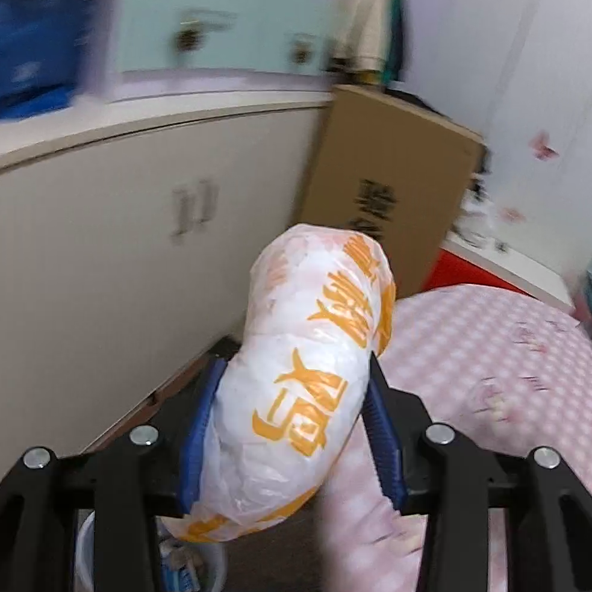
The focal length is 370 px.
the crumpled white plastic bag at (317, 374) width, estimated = 3.9 cm
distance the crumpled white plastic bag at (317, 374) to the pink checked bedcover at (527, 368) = 35.1 cm
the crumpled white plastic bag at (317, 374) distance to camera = 9.2 cm
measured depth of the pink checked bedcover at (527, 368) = 32.7 cm
